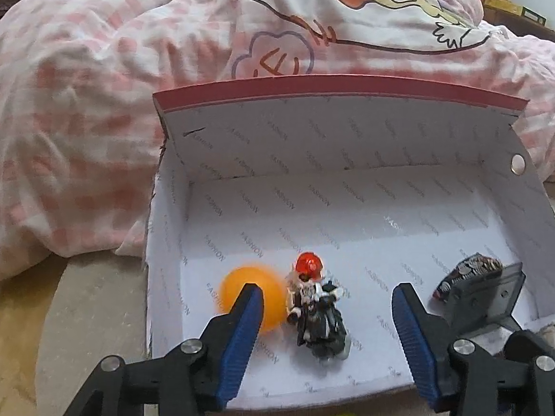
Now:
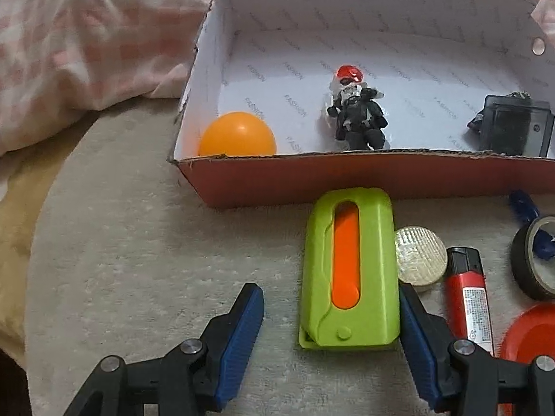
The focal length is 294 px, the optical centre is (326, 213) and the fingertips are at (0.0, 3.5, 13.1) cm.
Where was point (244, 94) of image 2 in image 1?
[206, 278]
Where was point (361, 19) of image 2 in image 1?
[323, 161]
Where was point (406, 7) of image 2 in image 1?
[374, 142]
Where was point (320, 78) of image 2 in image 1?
[281, 254]
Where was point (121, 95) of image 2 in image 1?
[86, 247]
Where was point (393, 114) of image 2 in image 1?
[354, 296]
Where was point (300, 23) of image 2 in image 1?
[257, 170]
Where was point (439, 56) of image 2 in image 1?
[408, 193]
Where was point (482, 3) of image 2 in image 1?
[459, 124]
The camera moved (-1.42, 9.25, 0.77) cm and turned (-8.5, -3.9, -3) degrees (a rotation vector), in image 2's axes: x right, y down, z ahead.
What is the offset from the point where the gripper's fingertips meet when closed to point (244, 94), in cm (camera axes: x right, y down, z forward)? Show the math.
In image 1: (206, 278)
Lens distortion: too large to triangulate
Estimated depth ~ 18.3 cm
Right of the camera ~ -5.5 cm
Down from the camera ~ -8.0 cm
From the fingertips = (right, down, depth) - fingertips = (-5.5, -8.0, 18.3) - (0.0, 3.5, 13.1) = (-5.5, -11.5, 5.2) cm
Between the fingers? no
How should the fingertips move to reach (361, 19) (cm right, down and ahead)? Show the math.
In image 1: (323, 161)
Lens distortion: too large to triangulate
Estimated depth ~ 21.2 cm
Right of the camera ~ 3.0 cm
Down from the camera ~ -16.6 cm
From the fingertips = (right, down, depth) - fingertips = (3.0, -16.6, 21.2) - (0.0, 3.5, 13.1) = (3.0, -20.1, 8.1) cm
Between the fingers? no
